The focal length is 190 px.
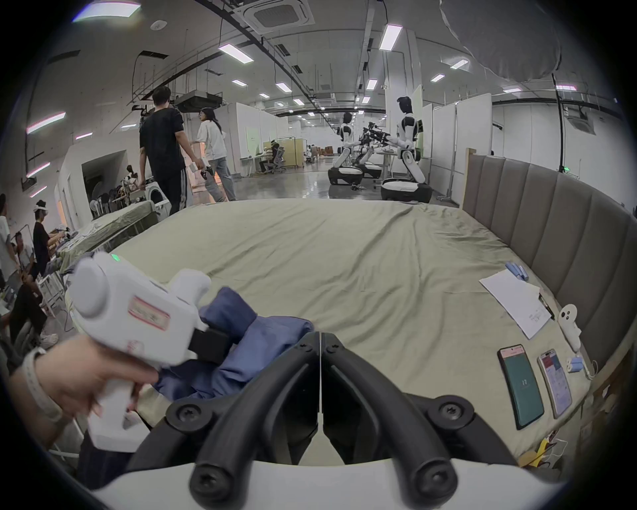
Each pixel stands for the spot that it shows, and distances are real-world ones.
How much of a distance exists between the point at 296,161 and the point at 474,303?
324.44 inches

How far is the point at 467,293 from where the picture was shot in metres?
0.34

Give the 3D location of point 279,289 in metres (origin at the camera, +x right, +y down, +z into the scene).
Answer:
(-0.086, 0.074, 0.405)

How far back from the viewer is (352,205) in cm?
95.6

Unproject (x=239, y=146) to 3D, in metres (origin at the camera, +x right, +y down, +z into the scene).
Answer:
(-3.067, -4.204, 6.155)

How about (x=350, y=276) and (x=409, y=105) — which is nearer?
(x=350, y=276)

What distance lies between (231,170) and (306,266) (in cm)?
798.7

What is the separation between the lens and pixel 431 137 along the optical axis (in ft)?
10.24

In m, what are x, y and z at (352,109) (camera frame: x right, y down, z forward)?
(1.461, -6.264, 6.450)

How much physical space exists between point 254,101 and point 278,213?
30.031ft

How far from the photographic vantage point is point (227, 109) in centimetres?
533.6

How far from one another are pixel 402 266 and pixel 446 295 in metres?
0.14

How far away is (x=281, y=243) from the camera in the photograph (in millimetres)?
591

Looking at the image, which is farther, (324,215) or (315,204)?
(315,204)

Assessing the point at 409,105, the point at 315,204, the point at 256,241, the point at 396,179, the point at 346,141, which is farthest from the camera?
the point at 346,141

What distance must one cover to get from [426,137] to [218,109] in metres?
7.42

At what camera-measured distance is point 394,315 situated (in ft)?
1.06

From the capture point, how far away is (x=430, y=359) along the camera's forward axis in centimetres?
23.5

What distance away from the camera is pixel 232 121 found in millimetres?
5606

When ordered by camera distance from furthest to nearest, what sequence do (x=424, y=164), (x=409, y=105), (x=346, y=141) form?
(x=424, y=164), (x=346, y=141), (x=409, y=105)

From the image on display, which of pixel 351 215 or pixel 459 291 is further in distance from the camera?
pixel 351 215

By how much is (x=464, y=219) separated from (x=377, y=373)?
1.02 meters

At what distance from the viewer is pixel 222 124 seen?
18.569ft
